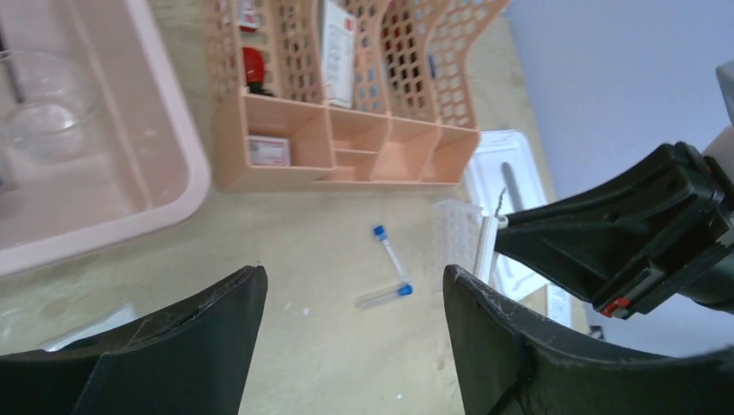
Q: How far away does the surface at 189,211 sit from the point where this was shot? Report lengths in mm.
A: 208 mm, roughly.
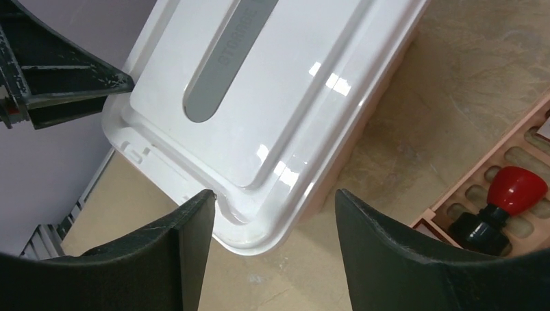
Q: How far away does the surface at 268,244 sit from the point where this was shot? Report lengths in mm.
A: 200 mm, roughly.
